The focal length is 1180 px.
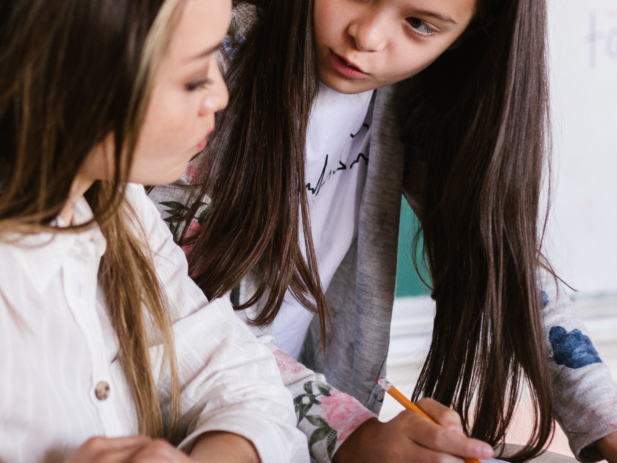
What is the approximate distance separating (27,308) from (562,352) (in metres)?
0.59

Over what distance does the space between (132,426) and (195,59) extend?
0.30 metres

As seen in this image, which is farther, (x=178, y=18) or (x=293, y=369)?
(x=293, y=369)

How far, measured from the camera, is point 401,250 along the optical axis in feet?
7.01

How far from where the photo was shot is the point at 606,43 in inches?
90.9

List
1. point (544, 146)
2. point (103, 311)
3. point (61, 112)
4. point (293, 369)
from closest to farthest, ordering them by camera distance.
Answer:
point (61, 112), point (103, 311), point (293, 369), point (544, 146)

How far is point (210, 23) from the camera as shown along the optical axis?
81 cm

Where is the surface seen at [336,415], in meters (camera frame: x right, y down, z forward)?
(0.02, 0.16, 1.03)

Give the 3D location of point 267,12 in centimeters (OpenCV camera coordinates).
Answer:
(-4, -23, 125)

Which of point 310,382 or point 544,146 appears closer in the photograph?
point 310,382

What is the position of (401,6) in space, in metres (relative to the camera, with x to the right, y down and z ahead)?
(0.09, -0.22, 1.16)

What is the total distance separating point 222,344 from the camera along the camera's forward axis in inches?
38.9

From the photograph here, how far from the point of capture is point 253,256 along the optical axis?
3.90 feet

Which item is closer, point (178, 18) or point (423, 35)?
point (178, 18)

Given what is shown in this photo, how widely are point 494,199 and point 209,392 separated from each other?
426mm

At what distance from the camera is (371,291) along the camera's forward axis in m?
1.33

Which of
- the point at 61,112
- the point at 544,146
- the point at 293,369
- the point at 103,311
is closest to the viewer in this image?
the point at 61,112

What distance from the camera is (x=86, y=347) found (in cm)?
85

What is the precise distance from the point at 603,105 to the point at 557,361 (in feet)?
4.06

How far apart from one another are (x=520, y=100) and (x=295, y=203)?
0.87 ft

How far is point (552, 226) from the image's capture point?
228cm

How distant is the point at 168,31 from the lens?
0.79 meters

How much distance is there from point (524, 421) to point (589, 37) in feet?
2.40
